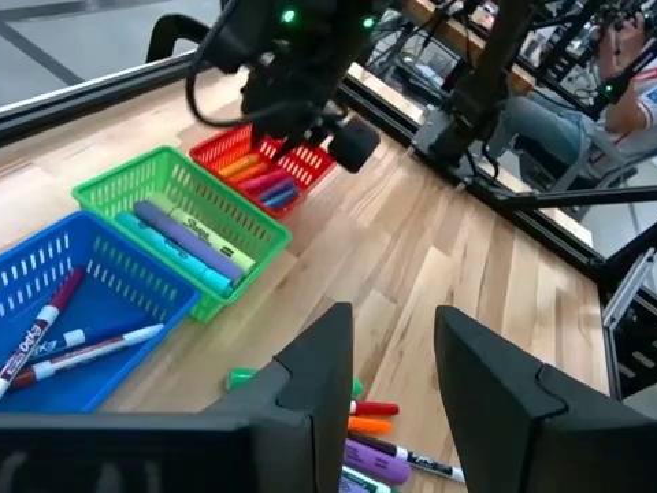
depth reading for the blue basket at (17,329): 12.9 in
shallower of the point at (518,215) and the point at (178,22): The point at (178,22)
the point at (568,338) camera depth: 24.2 in
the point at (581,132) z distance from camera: 66.6 in
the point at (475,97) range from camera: 26.4 in
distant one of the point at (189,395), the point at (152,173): The point at (152,173)
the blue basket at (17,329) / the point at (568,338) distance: 25.2 in
